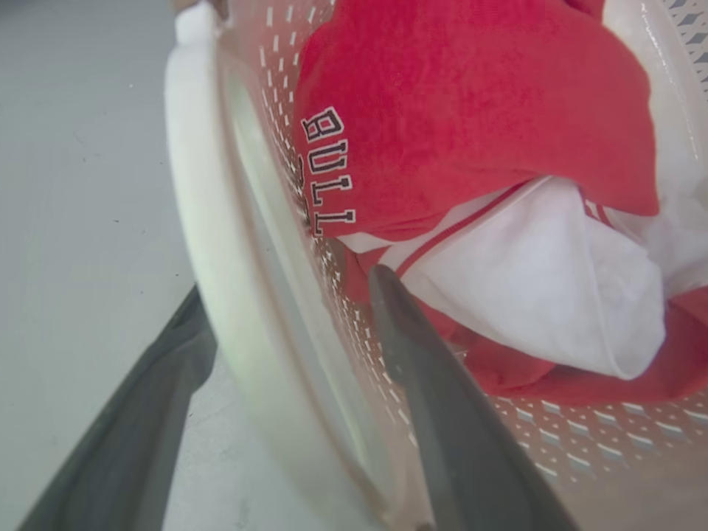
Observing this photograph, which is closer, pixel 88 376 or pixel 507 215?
pixel 507 215

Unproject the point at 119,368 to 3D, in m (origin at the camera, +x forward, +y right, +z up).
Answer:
(0.242, -0.168, -0.075)

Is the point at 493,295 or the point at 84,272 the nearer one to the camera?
the point at 493,295

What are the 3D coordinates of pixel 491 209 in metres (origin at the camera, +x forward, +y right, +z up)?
(0.157, 0.057, 0.024)

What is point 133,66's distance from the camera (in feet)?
0.736

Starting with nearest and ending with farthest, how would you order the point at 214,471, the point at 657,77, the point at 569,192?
1. the point at 569,192
2. the point at 214,471
3. the point at 657,77

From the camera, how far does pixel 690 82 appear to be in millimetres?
246

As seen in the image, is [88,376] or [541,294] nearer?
[541,294]

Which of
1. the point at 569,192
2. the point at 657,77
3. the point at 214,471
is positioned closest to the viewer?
the point at 569,192

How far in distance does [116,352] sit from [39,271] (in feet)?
0.270

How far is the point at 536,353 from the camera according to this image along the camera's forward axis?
6.57 inches

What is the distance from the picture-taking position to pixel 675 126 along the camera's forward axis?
0.252 m

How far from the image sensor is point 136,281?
0.240 m

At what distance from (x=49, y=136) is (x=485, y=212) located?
0.935 ft

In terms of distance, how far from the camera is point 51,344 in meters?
0.238

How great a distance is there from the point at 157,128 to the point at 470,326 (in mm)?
231

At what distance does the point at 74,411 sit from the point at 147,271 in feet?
0.394

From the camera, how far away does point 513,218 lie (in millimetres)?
153

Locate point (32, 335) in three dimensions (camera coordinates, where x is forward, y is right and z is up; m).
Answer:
(0.236, -0.236, -0.053)

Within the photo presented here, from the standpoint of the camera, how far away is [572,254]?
0.152 metres

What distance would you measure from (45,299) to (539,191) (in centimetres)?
31.3

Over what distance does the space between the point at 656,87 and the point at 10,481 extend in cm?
52.7

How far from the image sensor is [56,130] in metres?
0.224
